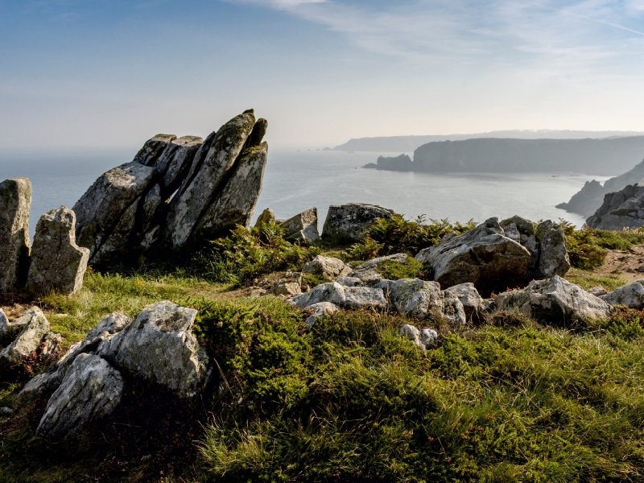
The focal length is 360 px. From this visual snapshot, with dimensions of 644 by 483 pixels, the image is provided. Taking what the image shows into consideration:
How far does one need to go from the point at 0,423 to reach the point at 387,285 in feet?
23.2

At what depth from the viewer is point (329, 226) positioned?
2055 cm

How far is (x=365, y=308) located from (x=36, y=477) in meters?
5.47

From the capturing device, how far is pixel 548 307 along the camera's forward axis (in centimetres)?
751

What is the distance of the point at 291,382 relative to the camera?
203 inches

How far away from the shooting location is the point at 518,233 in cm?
1314

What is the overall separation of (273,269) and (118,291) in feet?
17.7

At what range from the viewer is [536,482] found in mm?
3920

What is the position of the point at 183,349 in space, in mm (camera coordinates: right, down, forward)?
(-2021, 1576, 5293)

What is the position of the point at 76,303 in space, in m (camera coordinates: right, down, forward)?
(-6.75, 1.70, 10.02)

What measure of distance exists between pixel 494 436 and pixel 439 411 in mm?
670

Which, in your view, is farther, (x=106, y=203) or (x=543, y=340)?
(x=106, y=203)

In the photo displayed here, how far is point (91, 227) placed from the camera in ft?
46.6

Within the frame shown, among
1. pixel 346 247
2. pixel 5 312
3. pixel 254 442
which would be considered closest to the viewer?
pixel 254 442

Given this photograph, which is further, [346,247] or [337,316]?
[346,247]

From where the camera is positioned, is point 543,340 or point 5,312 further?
point 5,312

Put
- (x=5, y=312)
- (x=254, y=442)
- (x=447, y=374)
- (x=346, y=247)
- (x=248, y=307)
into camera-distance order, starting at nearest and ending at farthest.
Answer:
(x=254, y=442), (x=447, y=374), (x=248, y=307), (x=5, y=312), (x=346, y=247)

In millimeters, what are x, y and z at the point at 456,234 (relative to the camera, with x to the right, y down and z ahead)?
(5113, -261, 13875)

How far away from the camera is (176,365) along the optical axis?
5254 mm

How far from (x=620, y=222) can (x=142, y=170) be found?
202 feet

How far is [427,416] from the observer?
4629 mm

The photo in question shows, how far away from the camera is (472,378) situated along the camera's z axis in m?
5.46

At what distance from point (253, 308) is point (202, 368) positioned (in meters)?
1.54
